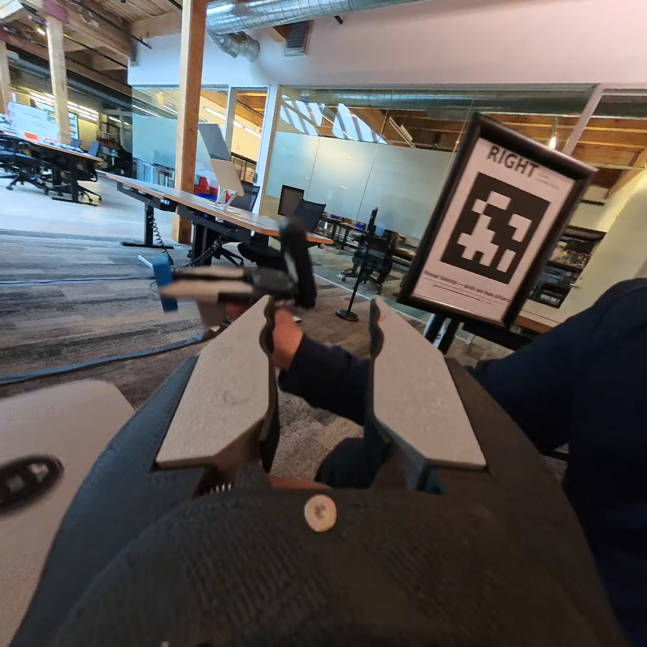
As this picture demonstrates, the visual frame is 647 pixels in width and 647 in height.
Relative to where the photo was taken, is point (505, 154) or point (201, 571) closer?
point (201, 571)

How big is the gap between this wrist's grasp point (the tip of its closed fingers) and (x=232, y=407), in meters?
0.09

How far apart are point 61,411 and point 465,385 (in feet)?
0.82

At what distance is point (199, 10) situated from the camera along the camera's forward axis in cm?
287.2

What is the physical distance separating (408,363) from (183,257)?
11.968 ft

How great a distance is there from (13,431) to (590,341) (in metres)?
0.47

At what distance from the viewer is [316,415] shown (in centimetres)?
137.5

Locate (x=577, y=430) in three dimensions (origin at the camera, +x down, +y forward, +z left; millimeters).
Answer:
(105, 267, -250)

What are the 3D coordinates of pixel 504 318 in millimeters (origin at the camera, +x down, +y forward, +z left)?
(-9, 535, -357)

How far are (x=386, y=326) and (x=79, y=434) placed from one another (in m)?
0.21

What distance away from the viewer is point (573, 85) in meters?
2.23

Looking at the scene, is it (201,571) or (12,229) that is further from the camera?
(12,229)

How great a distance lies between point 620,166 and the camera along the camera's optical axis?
4630mm

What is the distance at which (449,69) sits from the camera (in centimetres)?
268.5

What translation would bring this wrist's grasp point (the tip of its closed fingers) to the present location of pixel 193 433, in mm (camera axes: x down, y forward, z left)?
(42, -85, 32)

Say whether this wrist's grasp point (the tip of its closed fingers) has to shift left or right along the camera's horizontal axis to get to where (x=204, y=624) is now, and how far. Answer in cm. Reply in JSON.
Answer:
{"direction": "left", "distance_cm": 1.6}

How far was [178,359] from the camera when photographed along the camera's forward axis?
1.49 metres

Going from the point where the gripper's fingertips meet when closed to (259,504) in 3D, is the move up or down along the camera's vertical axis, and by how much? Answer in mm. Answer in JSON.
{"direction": "down", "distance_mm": 48}

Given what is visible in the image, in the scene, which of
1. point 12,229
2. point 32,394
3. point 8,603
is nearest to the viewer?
point 8,603

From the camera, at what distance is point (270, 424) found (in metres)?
0.07

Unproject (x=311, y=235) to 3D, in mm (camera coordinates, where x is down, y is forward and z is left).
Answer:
(-642, 1969, 84)

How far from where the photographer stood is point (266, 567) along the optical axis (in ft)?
0.14

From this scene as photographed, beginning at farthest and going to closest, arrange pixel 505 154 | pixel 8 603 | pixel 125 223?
pixel 125 223 > pixel 505 154 > pixel 8 603

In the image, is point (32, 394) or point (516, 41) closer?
point (32, 394)

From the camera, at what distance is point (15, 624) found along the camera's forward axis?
103 millimetres

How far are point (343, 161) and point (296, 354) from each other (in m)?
4.01

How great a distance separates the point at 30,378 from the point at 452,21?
166.52 inches
